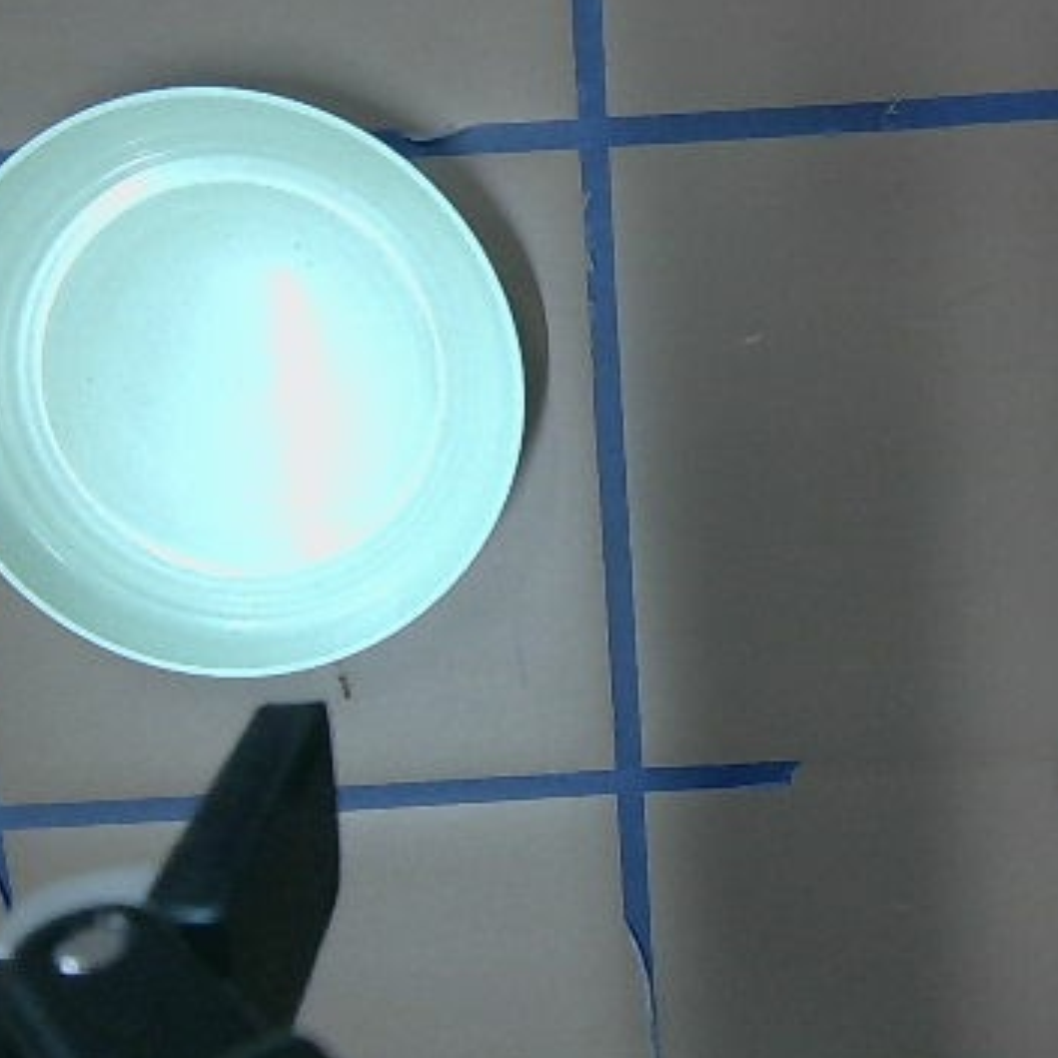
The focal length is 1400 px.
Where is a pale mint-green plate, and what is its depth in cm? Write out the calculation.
Position in the image: (223, 400)
Endpoints: (4, 166), (436, 598)
Size in the image = √((436 - 4)² + (598 - 166)²) = 611 px
Actual size ≈ 19.9 cm
Distance from the camera = focal length × actual size / size in the image = 1400 × 19.9 / 611 = 45.6 cm
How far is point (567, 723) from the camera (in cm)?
51.2
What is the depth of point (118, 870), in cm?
52.1
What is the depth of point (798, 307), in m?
0.481
